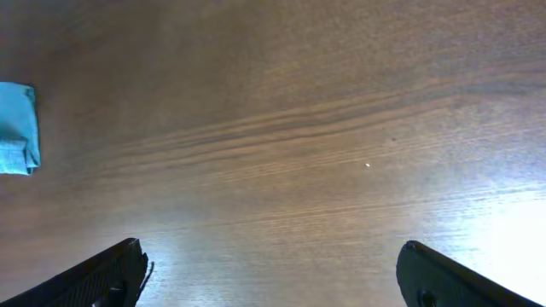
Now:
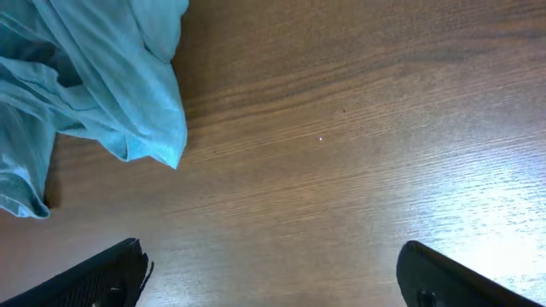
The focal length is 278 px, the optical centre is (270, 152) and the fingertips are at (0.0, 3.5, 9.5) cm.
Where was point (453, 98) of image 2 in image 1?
[513, 133]
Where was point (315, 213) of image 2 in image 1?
[357, 239]
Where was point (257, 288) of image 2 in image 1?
[293, 306]
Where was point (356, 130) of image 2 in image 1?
[405, 158]
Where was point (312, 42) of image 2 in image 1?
[366, 70]
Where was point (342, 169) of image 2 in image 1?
[389, 196]
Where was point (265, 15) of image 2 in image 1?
[320, 44]
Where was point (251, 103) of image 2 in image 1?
[301, 126]
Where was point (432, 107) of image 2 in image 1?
[489, 141]
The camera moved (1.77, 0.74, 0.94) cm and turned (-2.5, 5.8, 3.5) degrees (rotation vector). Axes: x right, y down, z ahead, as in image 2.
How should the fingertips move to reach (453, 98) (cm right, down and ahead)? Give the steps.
Match in image 1: (513, 133)
Lens distortion: small, but the point shifts too little to triangulate reliably
Depth by eye ≈ 21.9 cm
Right of the camera ≈ 14.6 cm
Down from the camera ≈ -4.3 cm
Offset = (right, down, depth) − fingertips = (14.6, -4.3, 21.9) − (0.0, 3.5, 9.5) = (14.6, -7.8, 12.4) cm
Between the fingers? no
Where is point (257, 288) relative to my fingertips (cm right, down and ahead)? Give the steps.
Match in image 1: (293, 306)
Lens distortion: small, but the point shifts too little to triangulate reliably
Depth by eye ≈ 28.2 cm
Right of the camera = (x − centre x) × depth / focal length = (257 − 270) × 28.2 / 278 = -1.3 cm
Down from the camera = (y − centre y) × depth / focal length = (288 − 152) × 28.2 / 278 = 13.8 cm
Offset = (right, down, depth) − fingertips = (-1.3, 13.8, 28.2) − (0.0, 3.5, 9.5) = (-1.3, 10.3, 18.7) cm
Between the fingers? no
